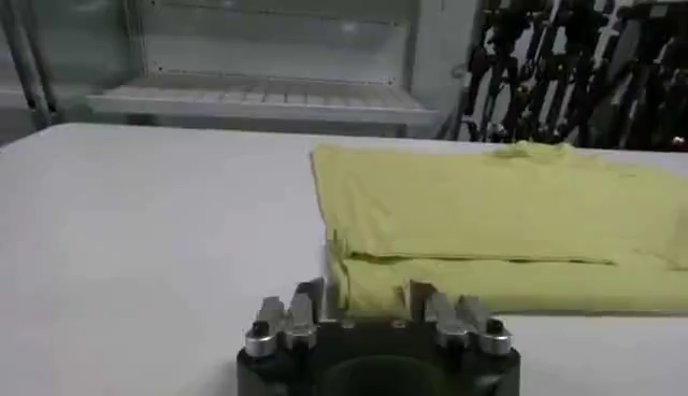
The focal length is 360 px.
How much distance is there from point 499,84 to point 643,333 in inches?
40.10

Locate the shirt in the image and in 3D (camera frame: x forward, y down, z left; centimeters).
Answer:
[473,215], at (33.5, 1.2, -12.1)

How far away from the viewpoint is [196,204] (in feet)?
1.034

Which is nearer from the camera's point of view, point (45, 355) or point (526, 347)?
point (45, 355)

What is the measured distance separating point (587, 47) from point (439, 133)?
0.608 meters

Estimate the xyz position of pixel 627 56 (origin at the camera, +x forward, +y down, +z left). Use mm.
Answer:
(1246, -517, -999)

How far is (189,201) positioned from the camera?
12.53 inches

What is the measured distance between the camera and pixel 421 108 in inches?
41.97

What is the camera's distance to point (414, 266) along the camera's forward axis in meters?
0.255

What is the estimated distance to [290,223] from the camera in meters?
0.300

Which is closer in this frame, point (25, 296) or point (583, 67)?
point (25, 296)

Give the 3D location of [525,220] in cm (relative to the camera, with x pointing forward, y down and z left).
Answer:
(33.4, 1.6, -17.0)

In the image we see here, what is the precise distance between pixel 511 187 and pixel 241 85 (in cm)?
92.9

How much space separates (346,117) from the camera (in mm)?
961

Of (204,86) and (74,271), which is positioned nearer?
(74,271)

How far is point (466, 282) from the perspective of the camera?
0.241 metres

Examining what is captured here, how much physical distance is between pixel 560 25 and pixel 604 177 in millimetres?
868

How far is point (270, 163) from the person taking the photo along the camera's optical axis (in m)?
0.416
